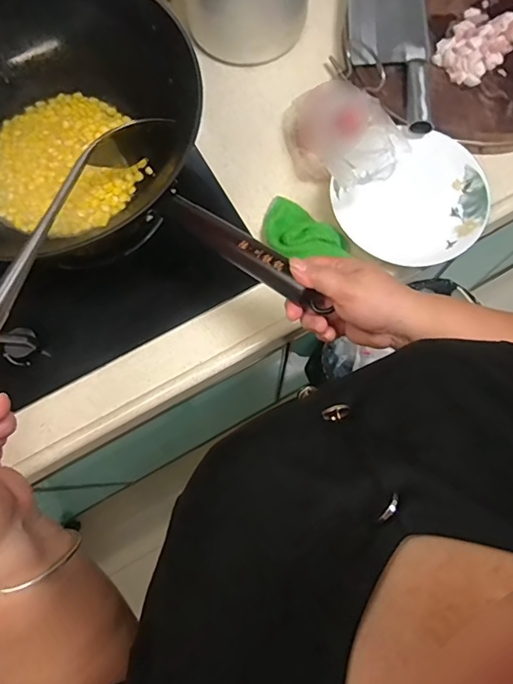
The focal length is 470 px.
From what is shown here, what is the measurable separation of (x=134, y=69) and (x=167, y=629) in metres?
0.59

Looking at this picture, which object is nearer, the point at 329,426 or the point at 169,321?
the point at 329,426

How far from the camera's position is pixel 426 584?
21.1 centimetres

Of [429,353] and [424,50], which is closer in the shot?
[429,353]

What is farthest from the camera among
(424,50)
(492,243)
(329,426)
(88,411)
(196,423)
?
(492,243)

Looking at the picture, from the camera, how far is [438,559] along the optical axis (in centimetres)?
21.8

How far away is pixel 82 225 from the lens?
0.55 meters

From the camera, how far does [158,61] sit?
0.56 m

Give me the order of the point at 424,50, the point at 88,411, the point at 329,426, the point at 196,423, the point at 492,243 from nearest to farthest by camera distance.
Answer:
the point at 329,426 → the point at 88,411 → the point at 424,50 → the point at 196,423 → the point at 492,243

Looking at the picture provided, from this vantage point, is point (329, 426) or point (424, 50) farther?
point (424, 50)

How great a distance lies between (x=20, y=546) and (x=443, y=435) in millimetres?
262

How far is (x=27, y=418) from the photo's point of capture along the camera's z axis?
22.48 inches

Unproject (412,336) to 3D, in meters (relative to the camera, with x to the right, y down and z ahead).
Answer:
(0.129, -0.005, 0.391)

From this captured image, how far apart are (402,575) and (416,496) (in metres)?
0.04

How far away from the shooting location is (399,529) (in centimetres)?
23.5

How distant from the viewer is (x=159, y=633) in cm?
24.6

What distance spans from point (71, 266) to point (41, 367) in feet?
0.44

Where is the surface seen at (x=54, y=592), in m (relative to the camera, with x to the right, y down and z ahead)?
(-0.129, 0.160, 0.301)

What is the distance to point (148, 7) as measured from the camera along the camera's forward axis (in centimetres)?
54.8

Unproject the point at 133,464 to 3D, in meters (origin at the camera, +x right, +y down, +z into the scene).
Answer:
(-0.337, 0.335, 1.289)

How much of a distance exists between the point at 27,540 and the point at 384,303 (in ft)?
1.01

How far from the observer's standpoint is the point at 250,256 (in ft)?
1.41

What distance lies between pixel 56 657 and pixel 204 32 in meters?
0.77
